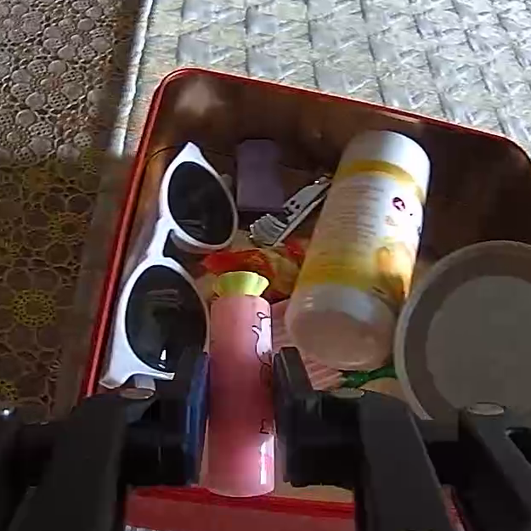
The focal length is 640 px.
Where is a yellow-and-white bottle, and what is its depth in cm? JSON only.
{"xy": [364, 240], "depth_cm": 24.5}
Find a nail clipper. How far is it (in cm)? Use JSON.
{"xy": [289, 209], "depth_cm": 29.5}
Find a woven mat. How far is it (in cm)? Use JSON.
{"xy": [415, 19], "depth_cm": 45.5}
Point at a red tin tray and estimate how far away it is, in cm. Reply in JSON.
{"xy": [160, 120], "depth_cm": 26.9}
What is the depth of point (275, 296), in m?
0.26
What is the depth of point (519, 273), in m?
0.21
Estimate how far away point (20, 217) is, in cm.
29.0
